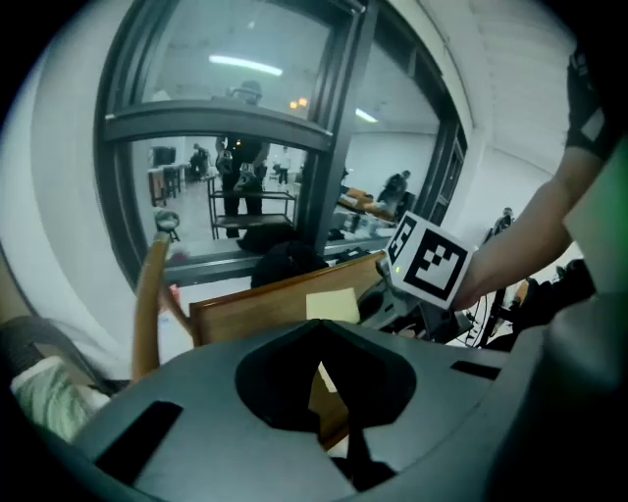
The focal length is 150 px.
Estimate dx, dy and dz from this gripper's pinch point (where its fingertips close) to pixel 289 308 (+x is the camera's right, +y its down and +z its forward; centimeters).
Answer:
(-6.2, 6.9, 18.0)

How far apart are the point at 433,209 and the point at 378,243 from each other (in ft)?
3.480

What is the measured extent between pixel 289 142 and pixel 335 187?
27.9 centimetres

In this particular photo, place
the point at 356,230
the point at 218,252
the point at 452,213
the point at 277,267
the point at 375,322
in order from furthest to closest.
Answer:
the point at 452,213, the point at 356,230, the point at 218,252, the point at 277,267, the point at 375,322

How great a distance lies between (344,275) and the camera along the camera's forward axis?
0.420 m

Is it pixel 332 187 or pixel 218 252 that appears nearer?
pixel 332 187

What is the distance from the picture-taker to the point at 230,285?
2.040ft

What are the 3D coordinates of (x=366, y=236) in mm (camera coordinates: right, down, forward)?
(516, -125, 1475)

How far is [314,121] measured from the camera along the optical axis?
1.796ft

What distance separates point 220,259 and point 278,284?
0.562 m

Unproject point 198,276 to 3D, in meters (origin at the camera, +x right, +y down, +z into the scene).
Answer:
(-0.538, 0.124, 0.569)

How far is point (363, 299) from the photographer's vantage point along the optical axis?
0.690ft

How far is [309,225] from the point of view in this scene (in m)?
0.798

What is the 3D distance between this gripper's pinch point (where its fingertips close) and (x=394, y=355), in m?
0.067

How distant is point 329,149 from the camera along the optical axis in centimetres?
57.9

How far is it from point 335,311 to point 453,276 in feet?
0.494

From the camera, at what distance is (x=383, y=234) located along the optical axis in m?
1.599

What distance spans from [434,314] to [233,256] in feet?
2.776

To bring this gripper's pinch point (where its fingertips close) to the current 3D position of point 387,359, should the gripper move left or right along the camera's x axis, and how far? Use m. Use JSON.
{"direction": "right", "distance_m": 0.022}

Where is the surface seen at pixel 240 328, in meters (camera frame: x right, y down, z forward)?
(-0.133, 0.141, 0.226)

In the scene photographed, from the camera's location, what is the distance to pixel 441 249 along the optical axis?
0.108 m

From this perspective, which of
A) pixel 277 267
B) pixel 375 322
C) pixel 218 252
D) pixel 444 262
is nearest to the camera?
pixel 444 262

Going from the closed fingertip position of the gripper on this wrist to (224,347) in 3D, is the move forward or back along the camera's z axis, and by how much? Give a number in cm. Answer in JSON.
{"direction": "back", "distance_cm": 5.6}

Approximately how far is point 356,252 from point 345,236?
1.314ft

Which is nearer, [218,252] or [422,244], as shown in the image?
[422,244]

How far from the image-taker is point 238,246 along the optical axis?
0.885 m
